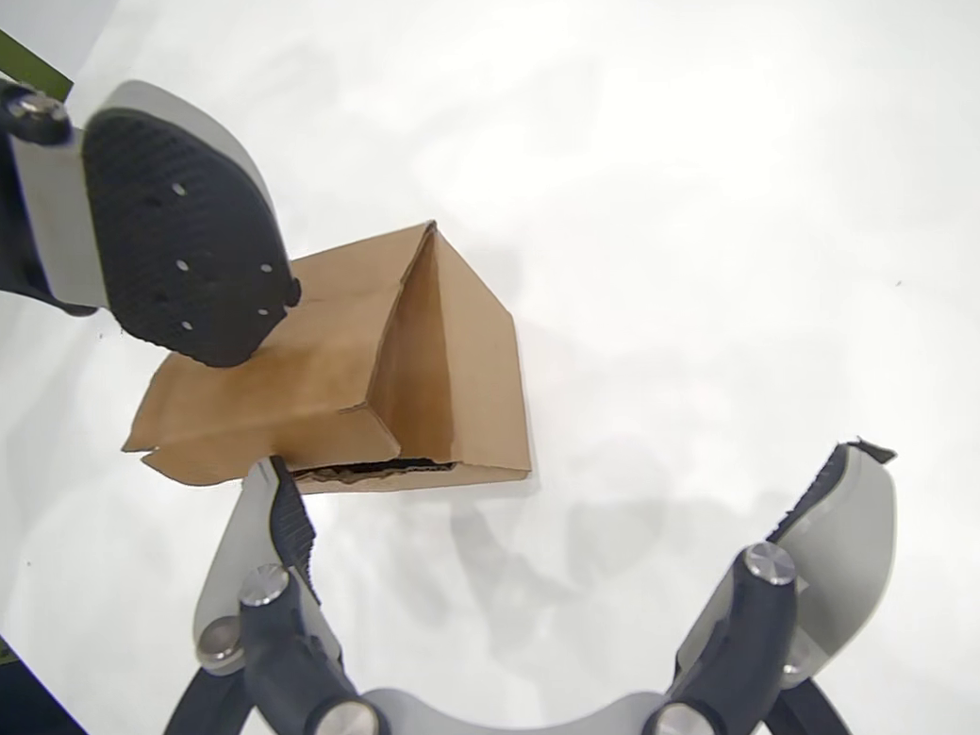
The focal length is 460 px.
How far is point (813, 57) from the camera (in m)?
0.199
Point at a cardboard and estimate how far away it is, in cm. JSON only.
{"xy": [425, 333], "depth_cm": 13.7}
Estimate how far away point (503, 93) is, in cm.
24.5
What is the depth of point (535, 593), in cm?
21.1
